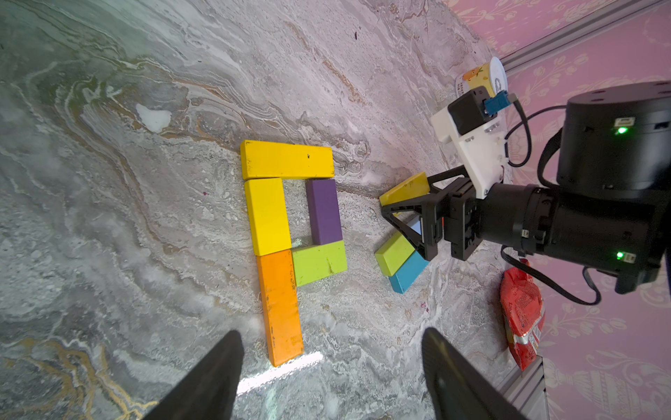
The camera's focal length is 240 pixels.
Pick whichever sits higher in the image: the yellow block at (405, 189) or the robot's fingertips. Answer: the yellow block at (405, 189)
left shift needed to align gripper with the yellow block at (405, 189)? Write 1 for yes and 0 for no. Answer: 0
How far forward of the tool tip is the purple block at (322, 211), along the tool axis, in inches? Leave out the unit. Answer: 5.7
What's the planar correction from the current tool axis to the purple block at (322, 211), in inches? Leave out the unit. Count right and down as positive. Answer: -0.4, 0.9
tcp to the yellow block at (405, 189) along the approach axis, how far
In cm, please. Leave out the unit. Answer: 22.6
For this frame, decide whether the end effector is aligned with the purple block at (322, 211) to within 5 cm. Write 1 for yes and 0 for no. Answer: 1
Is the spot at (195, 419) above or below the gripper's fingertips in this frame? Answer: below
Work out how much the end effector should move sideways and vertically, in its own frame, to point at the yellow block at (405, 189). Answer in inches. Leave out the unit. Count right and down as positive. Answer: 3.8, 1.3
